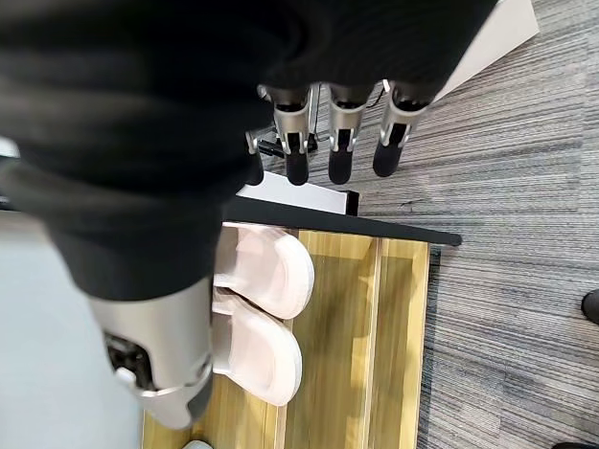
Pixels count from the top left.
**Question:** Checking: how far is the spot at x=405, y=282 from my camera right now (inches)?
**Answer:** 23.5 inches

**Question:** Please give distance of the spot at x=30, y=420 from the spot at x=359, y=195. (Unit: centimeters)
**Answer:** 74.9 centimeters

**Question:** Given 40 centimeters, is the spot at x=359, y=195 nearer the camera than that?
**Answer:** no

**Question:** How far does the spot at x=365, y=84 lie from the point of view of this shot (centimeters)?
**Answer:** 7.4 centimeters

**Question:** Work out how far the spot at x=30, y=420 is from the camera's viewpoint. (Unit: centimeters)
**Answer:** 33.3 centimeters

